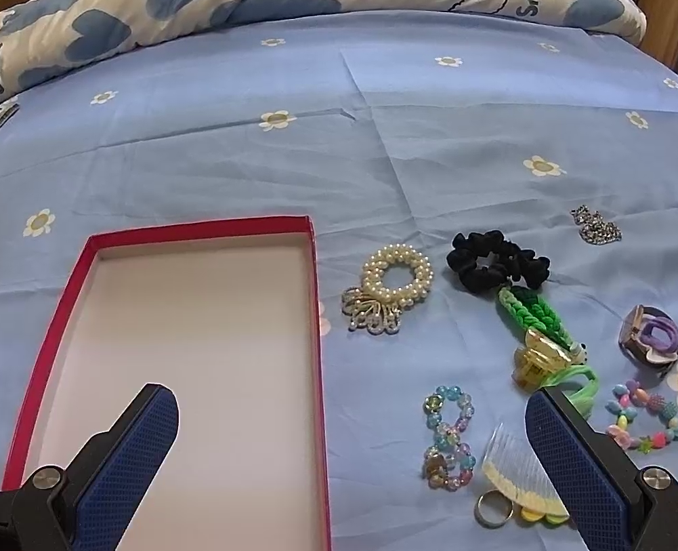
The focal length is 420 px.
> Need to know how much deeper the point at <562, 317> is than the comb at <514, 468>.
Around 0.078 m
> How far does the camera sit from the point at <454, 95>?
Around 0.549 m
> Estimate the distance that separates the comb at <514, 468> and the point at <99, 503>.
Around 0.237 m
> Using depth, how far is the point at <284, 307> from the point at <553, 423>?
Around 0.248 m
